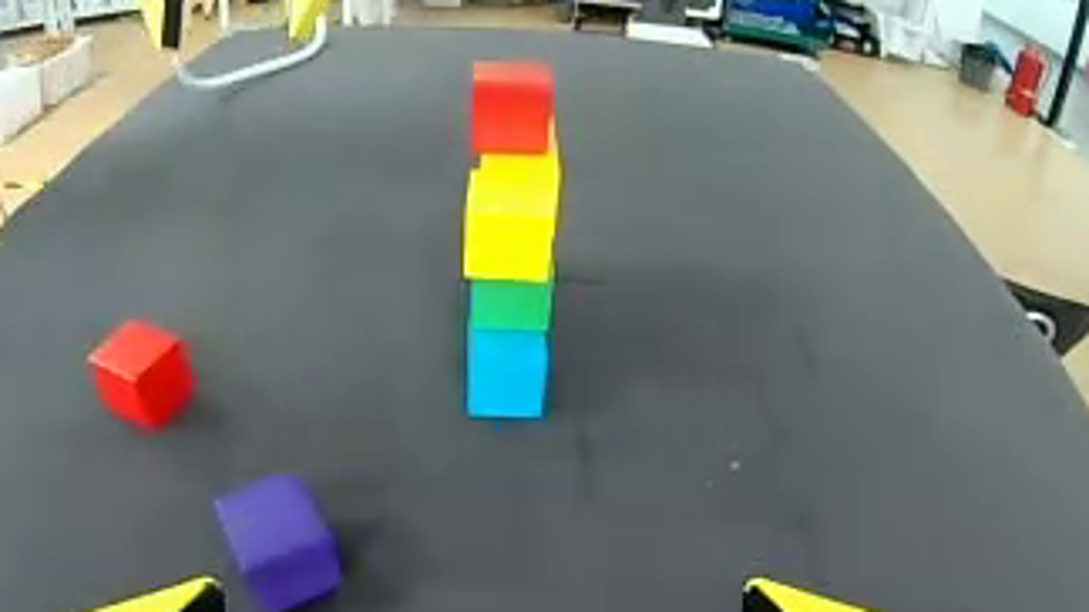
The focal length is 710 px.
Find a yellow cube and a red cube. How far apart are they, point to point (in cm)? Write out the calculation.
Yellow cube: at (505, 213), depth ≈ 24.0 cm
Red cube: at (139, 368), depth ≈ 25.3 cm
Gap in the image plane ≈ 15.4 cm
Depth gap = 25.3 − 24.0 = 1.3 cm
Total distance = √(gap in the image plane² + depth gap²) = √(15.4² + 1.3²) = 15.5 cm
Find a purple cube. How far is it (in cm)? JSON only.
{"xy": [280, 543], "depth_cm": 19.5}
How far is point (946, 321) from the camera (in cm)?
34.7
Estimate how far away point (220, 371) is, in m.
0.293
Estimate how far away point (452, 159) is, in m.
0.460
